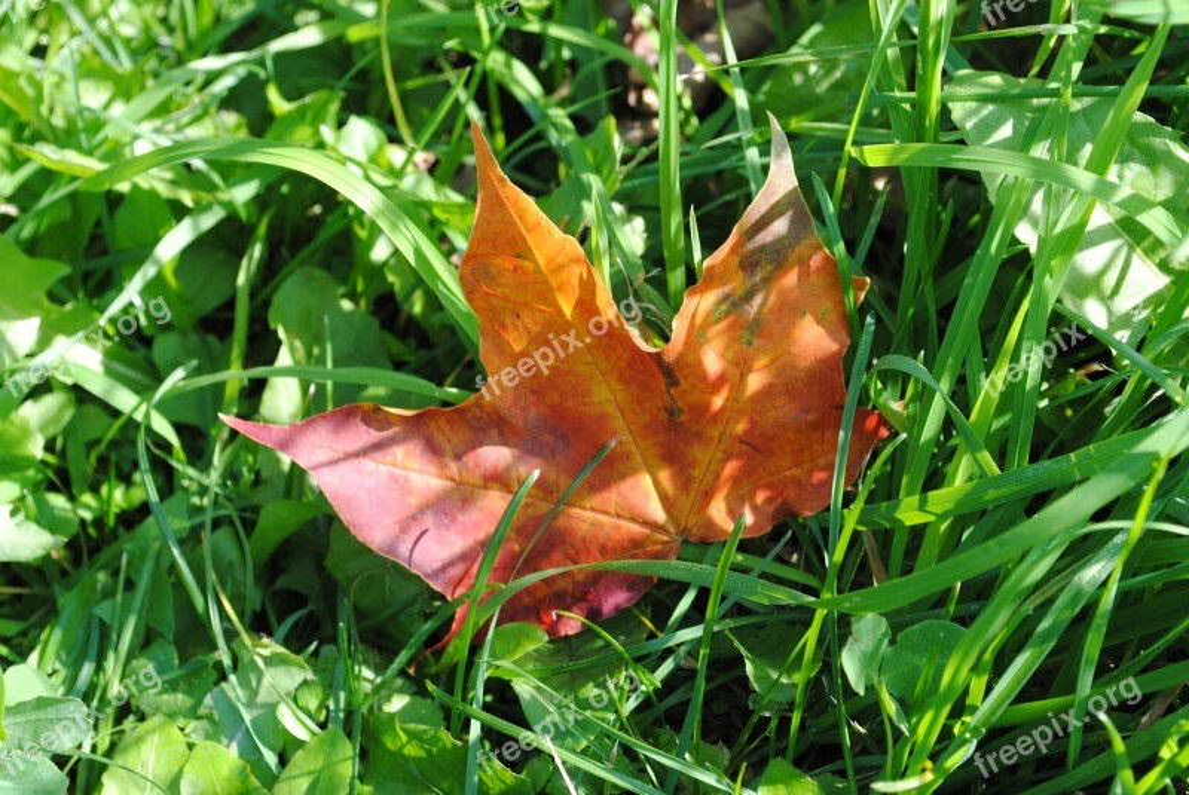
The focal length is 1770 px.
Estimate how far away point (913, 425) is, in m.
0.342
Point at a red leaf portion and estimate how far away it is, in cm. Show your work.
Location: (599, 393)
Edges: (336, 508), (862, 286)
Size in pixels = sqrt((862 - 336)^2 + (508 - 286)^2) = 571 px
Actual size ≈ 11.0 cm
Depth = focal length * actual size / size in pixels = 1770 * 11.0 / 571 = 34.1 cm
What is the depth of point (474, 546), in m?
0.348
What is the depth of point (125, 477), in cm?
40.9
